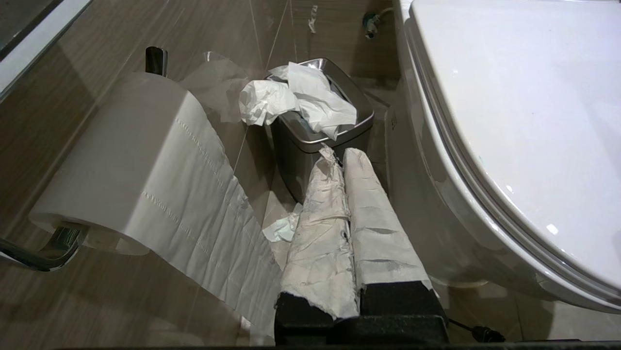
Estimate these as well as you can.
distance camera to the wall-mounted paper roll at column 130, row 161: 175 millimeters
measured depth of point column 83, row 315: 252 millimeters
point column 18, row 123 camera depth: 187 millimeters
shallower of point column 245, row 117 and point column 457, row 304: point column 245, row 117
point column 63, row 201 z-depth: 160 millimeters
point column 378, row 147 distance from viewpoint: 954 millimeters
point column 123, row 124 depth from viewpoint: 182 millimeters
